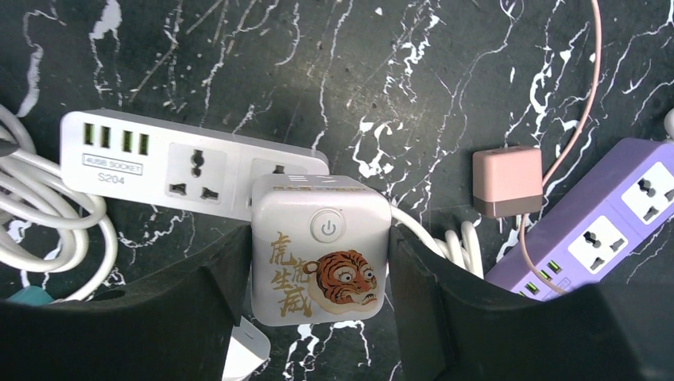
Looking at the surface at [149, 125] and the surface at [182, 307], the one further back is the surface at [149, 125].
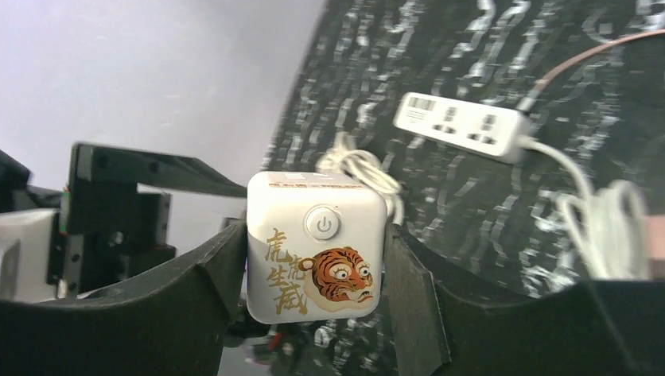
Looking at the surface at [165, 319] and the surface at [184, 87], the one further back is the surface at [184, 87].
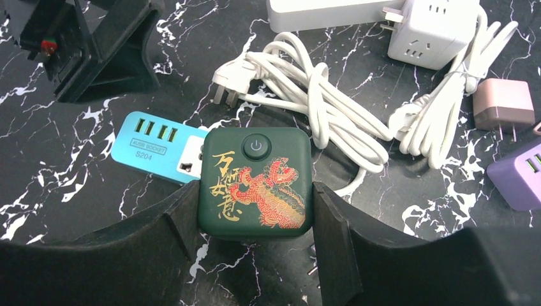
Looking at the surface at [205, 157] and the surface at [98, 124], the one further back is the surface at [98, 124].
